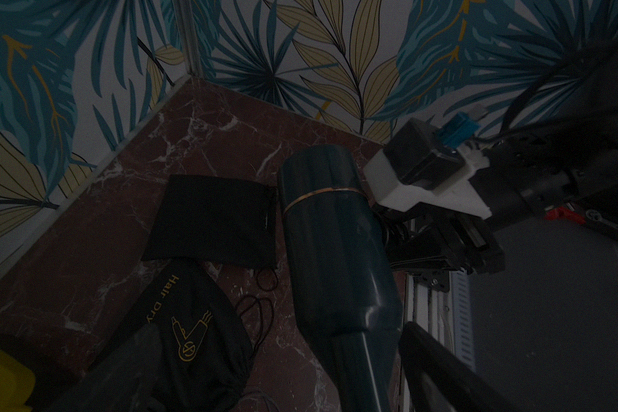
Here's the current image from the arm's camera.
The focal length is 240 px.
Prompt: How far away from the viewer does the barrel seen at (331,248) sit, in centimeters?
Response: approx. 14.4 cm

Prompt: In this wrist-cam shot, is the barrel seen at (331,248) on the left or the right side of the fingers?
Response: right

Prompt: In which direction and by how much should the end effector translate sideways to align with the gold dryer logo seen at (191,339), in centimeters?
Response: left 13.2 cm

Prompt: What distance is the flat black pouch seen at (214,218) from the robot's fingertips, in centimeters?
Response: approx. 43.3 cm

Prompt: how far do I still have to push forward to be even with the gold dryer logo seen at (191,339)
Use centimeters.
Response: approx. 17.4 cm

